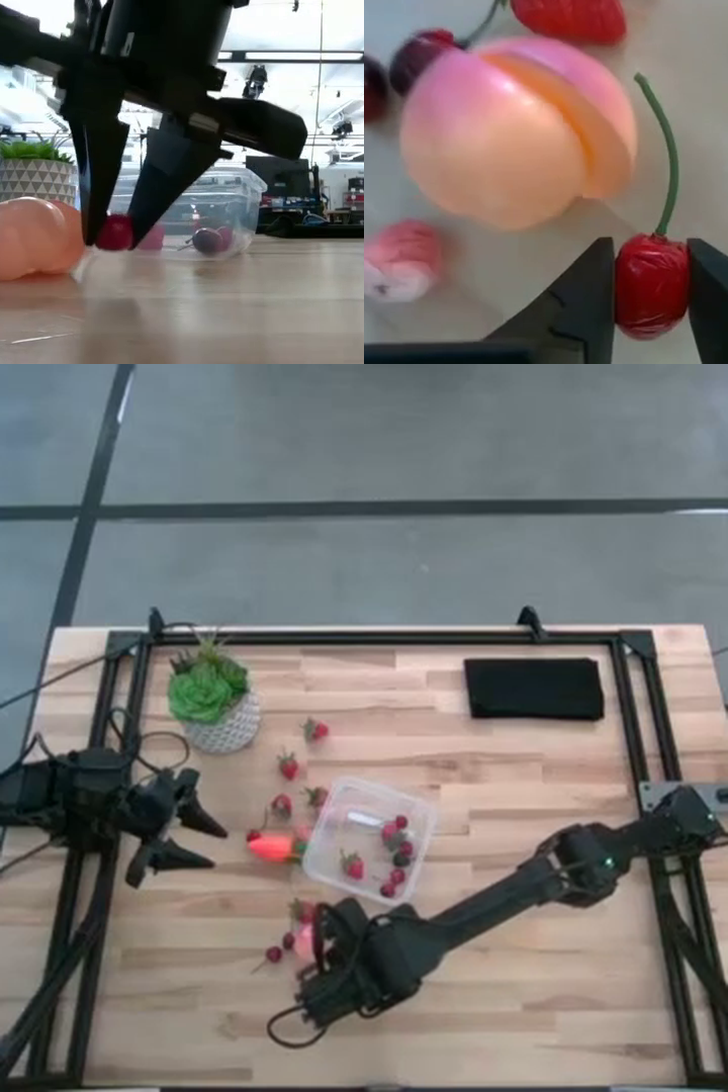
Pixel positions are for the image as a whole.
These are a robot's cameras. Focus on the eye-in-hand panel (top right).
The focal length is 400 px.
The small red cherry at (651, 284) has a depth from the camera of 3.8in.
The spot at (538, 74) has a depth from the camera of 3.8in.
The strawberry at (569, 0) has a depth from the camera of 4.4in.
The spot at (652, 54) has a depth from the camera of 5.1in.
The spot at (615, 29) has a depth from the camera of 4.7in.
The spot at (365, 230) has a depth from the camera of 6.1in.
